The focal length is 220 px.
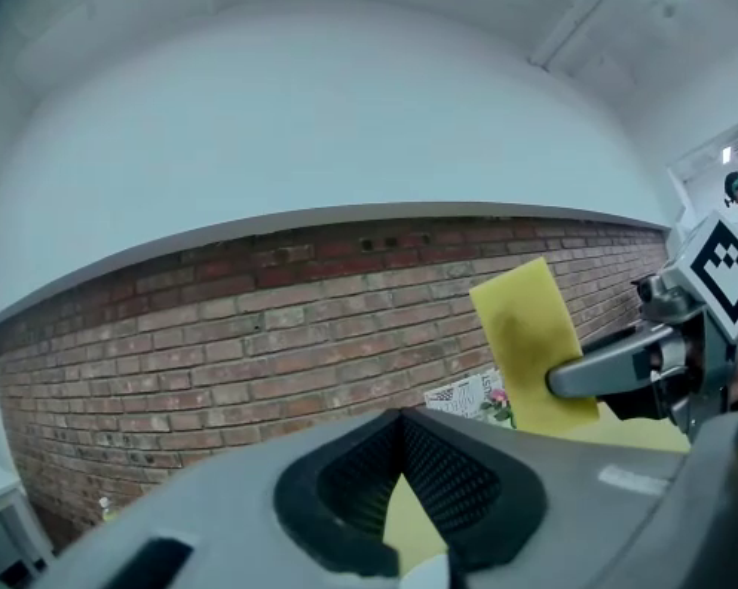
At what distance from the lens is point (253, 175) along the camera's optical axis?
1.622 feet

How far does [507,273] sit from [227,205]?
1.897 ft

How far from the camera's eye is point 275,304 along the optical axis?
1.919ft

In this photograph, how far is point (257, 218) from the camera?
0.492 m

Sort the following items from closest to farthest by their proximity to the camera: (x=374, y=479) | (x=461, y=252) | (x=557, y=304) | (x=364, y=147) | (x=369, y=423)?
(x=374, y=479), (x=369, y=423), (x=557, y=304), (x=364, y=147), (x=461, y=252)

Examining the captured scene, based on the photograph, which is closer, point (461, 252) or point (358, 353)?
point (358, 353)

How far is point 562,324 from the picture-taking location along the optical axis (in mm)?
137

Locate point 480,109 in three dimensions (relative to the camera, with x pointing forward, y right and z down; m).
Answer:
(0.670, 0.418, -0.742)

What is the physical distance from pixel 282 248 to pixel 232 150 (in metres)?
0.305

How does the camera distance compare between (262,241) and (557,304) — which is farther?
(262,241)

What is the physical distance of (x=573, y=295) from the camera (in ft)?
2.444

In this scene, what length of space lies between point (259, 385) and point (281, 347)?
117mm

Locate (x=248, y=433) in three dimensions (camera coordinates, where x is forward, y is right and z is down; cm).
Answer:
(51.0, -33.1, 37.0)

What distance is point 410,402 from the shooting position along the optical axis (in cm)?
58.3

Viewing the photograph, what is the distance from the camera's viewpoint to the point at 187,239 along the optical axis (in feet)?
1.599

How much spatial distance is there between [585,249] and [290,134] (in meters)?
1.331

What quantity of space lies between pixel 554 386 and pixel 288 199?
1.880 feet

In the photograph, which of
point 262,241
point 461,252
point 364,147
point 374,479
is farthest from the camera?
point 461,252

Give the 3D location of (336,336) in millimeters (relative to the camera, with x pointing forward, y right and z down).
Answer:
(593, -88, 111)

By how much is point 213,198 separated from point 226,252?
0.166m

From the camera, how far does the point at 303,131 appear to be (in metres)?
0.536

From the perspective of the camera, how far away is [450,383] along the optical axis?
0.608 m
